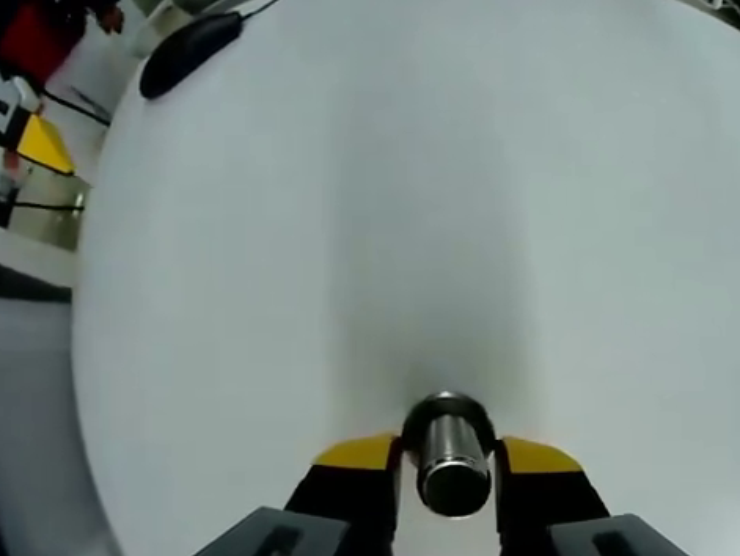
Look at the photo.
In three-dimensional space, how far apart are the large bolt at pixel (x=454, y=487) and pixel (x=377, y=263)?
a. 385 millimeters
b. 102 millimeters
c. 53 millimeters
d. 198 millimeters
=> b
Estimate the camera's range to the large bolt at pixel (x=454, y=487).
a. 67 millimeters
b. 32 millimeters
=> a
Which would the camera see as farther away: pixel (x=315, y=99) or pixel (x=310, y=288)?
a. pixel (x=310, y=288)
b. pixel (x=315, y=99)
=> b
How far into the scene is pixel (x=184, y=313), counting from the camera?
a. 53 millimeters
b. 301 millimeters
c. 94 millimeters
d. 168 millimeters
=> d
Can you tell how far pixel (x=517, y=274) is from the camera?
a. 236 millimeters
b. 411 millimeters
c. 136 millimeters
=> c
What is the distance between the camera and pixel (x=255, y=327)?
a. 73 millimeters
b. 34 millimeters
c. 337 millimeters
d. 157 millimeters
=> d
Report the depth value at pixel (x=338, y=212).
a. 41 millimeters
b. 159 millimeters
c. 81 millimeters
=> b
